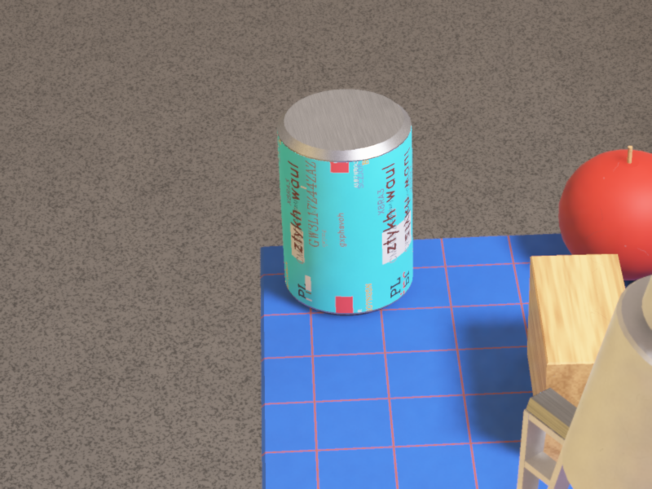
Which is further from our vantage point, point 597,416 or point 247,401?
point 247,401

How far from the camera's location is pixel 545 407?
25.75 inches

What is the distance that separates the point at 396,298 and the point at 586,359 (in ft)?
0.574

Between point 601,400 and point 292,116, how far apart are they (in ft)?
1.642

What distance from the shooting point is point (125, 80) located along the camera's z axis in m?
3.172

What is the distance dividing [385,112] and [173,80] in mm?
2116

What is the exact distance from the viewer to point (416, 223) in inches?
110.24

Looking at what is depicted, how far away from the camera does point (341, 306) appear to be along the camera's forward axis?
110.1cm

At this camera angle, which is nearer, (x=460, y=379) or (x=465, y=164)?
(x=460, y=379)

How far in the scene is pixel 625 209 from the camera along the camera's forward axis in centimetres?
108.4

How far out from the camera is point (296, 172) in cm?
106.4

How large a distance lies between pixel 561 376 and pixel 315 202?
18.1cm

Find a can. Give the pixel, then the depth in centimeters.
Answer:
(346, 200), 106.1 centimeters

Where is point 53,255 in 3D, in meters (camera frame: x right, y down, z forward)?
(-0.385, 0.016, 2.763)

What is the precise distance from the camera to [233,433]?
2428 millimetres

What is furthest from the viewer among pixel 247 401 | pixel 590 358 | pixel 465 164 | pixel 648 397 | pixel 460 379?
pixel 465 164

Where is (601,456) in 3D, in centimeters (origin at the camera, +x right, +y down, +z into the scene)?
(8.5, 6.6, 60.5)

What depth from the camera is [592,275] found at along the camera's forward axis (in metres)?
1.021
